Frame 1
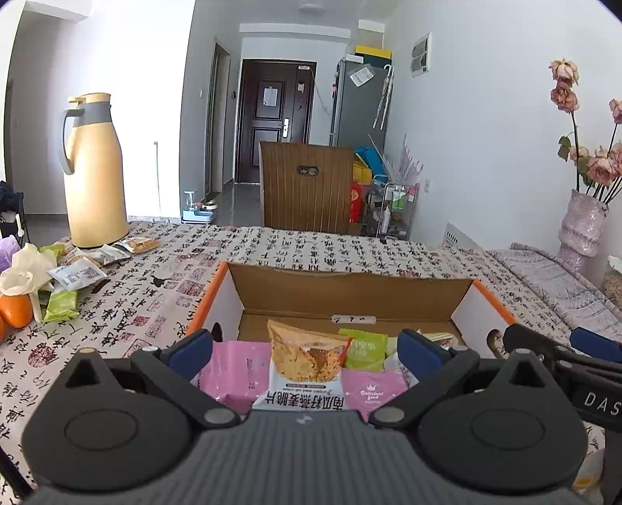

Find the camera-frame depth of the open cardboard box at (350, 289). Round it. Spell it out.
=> Thirty-four centimetres
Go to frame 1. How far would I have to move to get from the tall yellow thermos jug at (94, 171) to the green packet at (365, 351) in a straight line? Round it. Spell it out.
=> Fifty-five centimetres
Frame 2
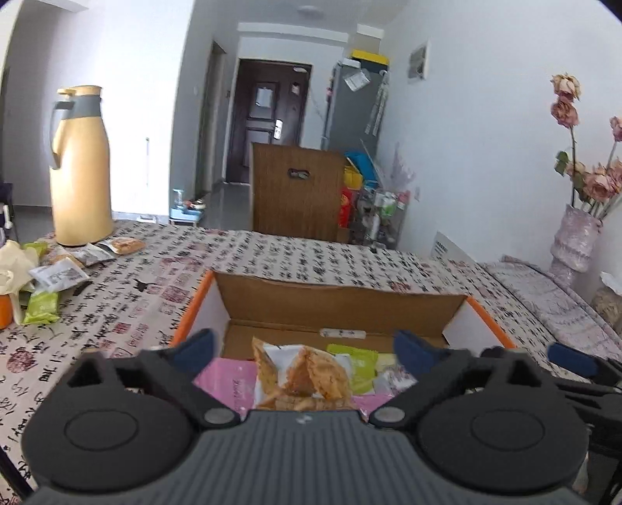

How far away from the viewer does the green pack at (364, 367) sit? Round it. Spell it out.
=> Twenty-seven centimetres
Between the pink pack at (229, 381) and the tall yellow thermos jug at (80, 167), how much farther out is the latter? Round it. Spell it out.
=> Twenty-one centimetres
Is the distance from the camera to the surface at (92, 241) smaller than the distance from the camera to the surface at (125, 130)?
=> Yes
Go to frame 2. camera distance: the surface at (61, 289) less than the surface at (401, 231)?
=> Yes
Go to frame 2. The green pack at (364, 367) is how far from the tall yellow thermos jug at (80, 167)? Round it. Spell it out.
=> Fifty-six centimetres
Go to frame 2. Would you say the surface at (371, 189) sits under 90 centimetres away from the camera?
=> No
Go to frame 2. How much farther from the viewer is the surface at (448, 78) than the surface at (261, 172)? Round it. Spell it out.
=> Thirty-one centimetres
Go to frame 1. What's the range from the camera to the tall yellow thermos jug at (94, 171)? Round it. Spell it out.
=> Forty-three centimetres
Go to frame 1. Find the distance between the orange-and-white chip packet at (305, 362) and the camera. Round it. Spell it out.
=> Nineteen centimetres
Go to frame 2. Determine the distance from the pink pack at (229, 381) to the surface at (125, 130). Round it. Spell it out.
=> Two hundred eighty-seven centimetres
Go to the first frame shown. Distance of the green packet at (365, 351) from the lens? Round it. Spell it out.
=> Twenty-eight centimetres
